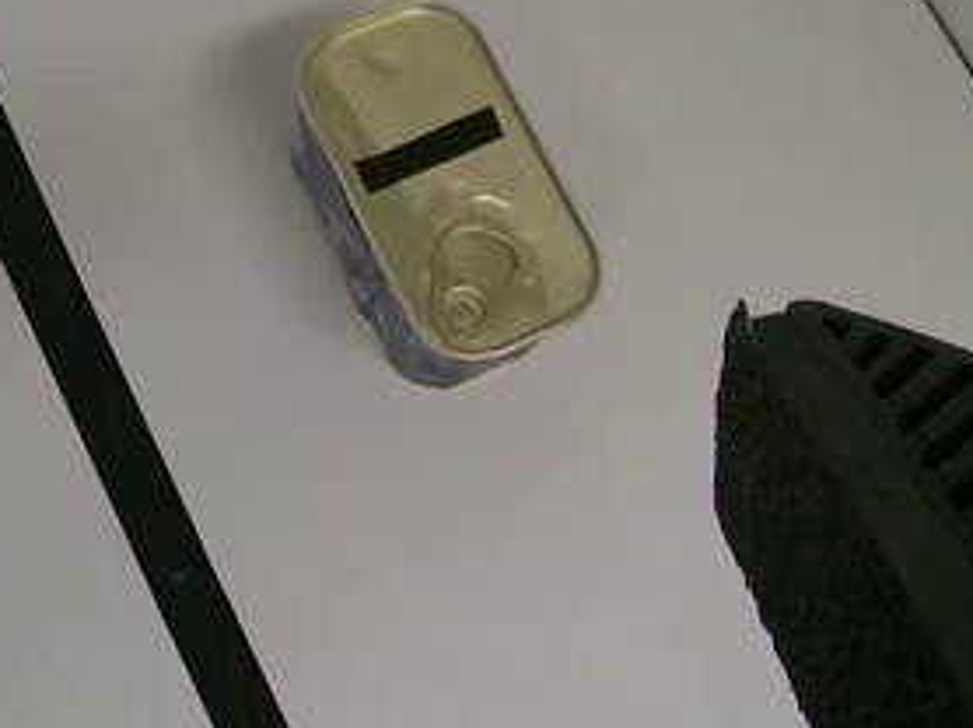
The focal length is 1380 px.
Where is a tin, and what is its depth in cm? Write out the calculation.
Position in the image: (442, 208)
Endpoints: (350, 27), (514, 355)
Apparent span = sqrt((514 - 350)^2 + (355 - 27)^2) = 367 px
Actual span ≈ 10.2 cm
Distance from the camera = focal length * actual span / apparent span = 1380 * 10.2 / 367 = 38.4 cm
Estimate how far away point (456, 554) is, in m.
0.388
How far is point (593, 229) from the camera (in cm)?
42.8
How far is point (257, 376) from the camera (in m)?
0.396
